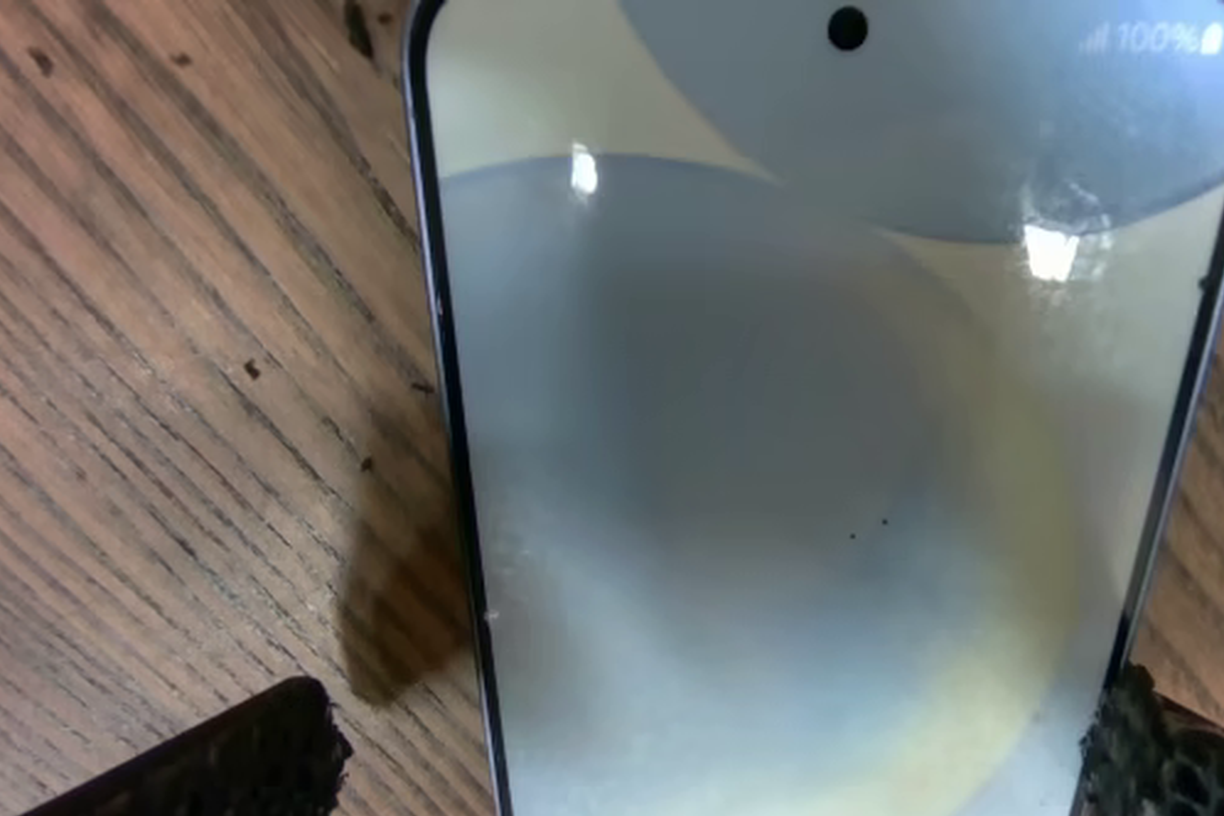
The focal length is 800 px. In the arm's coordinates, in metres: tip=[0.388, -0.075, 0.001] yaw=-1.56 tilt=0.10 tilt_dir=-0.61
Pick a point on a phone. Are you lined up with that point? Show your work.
Phone: pixel (831, 229)
Where the gripper would land: (718, 704)
Offset right in the picture ~ 0.012 m
Offset up in the picture ~ 0.057 m
Picture right, in the arm's axes = (cos(yaw), sin(yaw)) = (cos(-1.56), sin(-1.56)) = (0.011, -1.000)
Picture up, in the arm's axes = (-sin(yaw), cos(yaw)) = (1.000, 0.011)
Move = offset right * picture right + offset up * picture up = 0.012 * (0.011, -1.000) + 0.057 * (1.000, 0.011) = (0.057, -0.011) m
New position = tip + move = (0.388, -0.075) + (0.057, -0.011) = (0.445, -0.086) m
Distance to move = sqrt(0.057**2 + (-0.011)**2) = 0.058 m
Lined up (within 0.02 m)? 0.058 >= 0.02, so no
